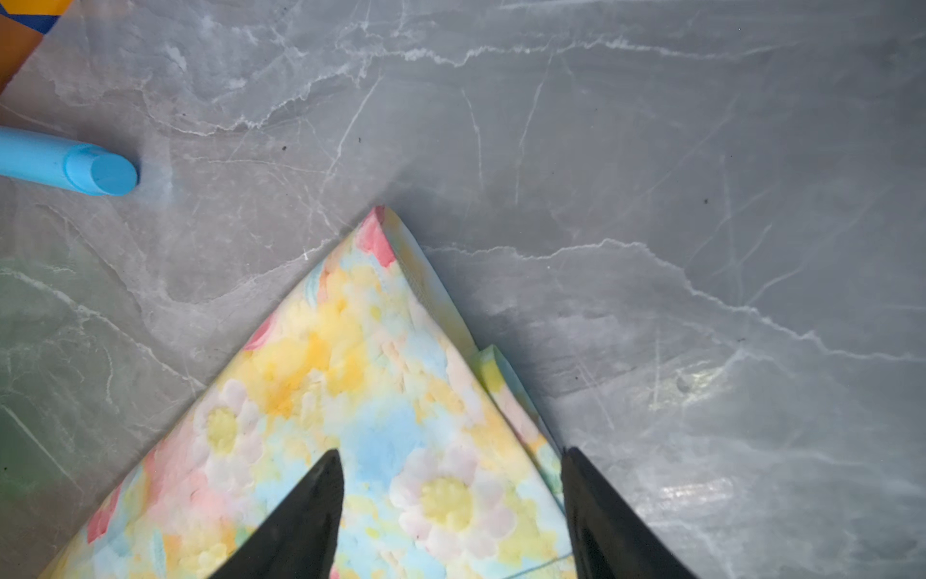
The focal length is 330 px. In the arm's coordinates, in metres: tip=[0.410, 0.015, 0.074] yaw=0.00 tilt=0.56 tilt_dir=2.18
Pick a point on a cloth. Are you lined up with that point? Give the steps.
Cloth: at (352, 375)
Where the gripper would land: (482, 409)
Error right in the image ~ -0.064 m
Error up in the image ~ 0.007 m
Image right, in the arm's axes = (cos(yaw), sin(yaw)) = (cos(0.00), sin(0.00)) = (1.000, 0.000)
Image up, in the arm's axes = (-sin(yaw), cos(yaw)) = (0.000, 1.000)
Move = error right * image right + error up * image up = -0.064 * (1.000, 0.000) + 0.007 * (0.000, 1.000) = (-0.064, 0.007) m
New position = tip + move = (0.410, 0.015) + (-0.064, 0.007) = (0.346, 0.022) m
Length of the move = sqrt((-0.064)**2 + 0.007**2) = 0.064 m
Lined up (within 0.02 m)? 0.064 >= 0.02, so no
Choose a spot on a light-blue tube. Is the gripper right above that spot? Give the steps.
Light-blue tube: at (85, 165)
Where the gripper would land: (482, 409)
Error right in the image ~ -0.248 m
Error up in the image ~ 0.115 m
Image right, in the arm's axes = (cos(yaw), sin(yaw)) = (cos(0.00), sin(0.00)) = (1.000, 0.000)
Image up, in the arm's axes = (-sin(yaw), cos(yaw)) = (0.000, 1.000)
Move = error right * image right + error up * image up = -0.248 * (1.000, 0.000) + 0.115 * (0.000, 1.000) = (-0.248, 0.115) m
New position = tip + move = (0.410, 0.015) + (-0.248, 0.115) = (0.162, 0.130) m
Length of the move = sqrt((-0.248)**2 + 0.115**2) = 0.273 m
Lined up (within 0.02 m)? 0.273 >= 0.02, so no
